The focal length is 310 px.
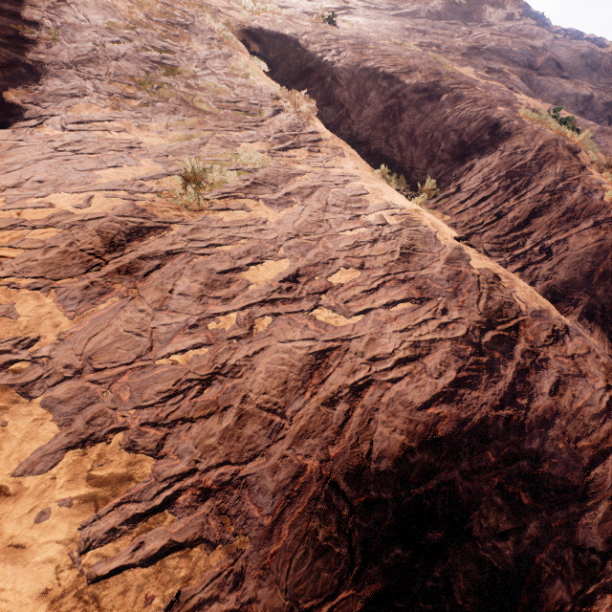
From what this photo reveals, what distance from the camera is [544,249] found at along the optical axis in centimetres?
735

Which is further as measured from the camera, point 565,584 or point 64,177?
point 64,177

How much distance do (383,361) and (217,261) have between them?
2.64 metres

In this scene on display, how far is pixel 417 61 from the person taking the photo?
1135cm

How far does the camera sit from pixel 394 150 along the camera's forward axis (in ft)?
34.2

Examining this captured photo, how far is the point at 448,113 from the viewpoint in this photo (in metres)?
10.1

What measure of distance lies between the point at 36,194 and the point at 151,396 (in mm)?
3539

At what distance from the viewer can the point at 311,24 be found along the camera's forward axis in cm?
1178

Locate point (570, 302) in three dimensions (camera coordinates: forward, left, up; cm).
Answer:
(681, -589, 7)

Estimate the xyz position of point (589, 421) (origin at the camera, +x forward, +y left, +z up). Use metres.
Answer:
(3.60, -3.34, -1.36)

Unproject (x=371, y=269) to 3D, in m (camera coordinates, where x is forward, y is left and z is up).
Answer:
(4.75, -1.02, 0.57)

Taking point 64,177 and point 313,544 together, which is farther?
point 64,177

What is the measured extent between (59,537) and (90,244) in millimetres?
3205

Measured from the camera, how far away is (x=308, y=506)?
9.86 feet

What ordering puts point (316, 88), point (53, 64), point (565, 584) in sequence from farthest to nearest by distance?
1. point (316, 88)
2. point (53, 64)
3. point (565, 584)

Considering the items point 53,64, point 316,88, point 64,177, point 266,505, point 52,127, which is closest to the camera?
point 266,505

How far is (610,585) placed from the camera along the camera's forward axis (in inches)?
121

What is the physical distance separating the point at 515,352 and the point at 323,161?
18.9 feet

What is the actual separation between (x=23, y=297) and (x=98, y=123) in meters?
4.27

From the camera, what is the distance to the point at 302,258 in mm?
4715

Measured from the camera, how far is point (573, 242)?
720 centimetres

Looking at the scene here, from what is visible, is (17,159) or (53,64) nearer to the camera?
(17,159)

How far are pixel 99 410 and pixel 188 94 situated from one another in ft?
25.2
